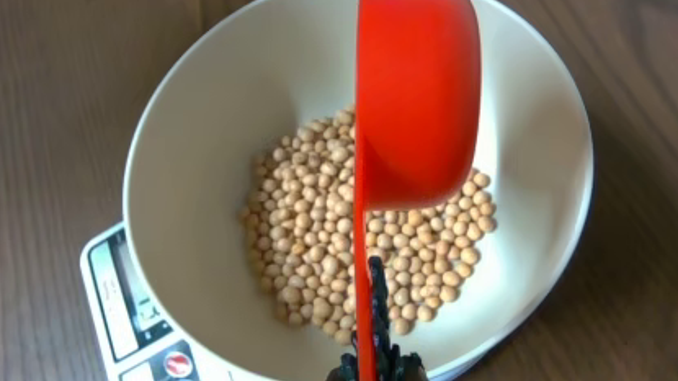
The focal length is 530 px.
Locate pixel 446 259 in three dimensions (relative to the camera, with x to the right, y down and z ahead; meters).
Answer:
(0.047, 0.030, 0.226)

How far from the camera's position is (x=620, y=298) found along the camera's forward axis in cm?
24.5

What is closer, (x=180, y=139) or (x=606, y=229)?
(x=180, y=139)

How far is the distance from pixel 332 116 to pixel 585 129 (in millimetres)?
128

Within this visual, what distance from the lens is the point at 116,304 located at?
0.277 metres

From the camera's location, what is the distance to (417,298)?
0.722ft

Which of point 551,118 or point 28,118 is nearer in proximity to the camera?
point 551,118

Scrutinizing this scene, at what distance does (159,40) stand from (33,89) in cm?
9.3

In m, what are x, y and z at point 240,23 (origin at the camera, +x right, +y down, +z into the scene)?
(-0.041, -0.070, 0.228)

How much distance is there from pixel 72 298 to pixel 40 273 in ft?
0.094

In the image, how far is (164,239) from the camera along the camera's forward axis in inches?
8.10

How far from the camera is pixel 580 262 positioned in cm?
25.6

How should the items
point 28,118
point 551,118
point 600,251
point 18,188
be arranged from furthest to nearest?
point 28,118 > point 18,188 > point 600,251 > point 551,118

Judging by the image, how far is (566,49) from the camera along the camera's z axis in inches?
12.23

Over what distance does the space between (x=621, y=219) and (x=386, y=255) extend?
0.418ft

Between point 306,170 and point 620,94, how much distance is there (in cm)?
18.3

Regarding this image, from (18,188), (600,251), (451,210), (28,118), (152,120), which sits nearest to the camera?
(152,120)

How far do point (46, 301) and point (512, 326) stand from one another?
0.862ft

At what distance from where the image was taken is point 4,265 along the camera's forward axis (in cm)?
31.6

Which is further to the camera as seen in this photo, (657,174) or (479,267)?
(657,174)

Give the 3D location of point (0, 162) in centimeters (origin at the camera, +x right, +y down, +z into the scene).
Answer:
(-21.8, -1.8, 35.1)

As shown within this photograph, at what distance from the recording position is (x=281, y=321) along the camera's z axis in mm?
226

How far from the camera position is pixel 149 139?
212mm
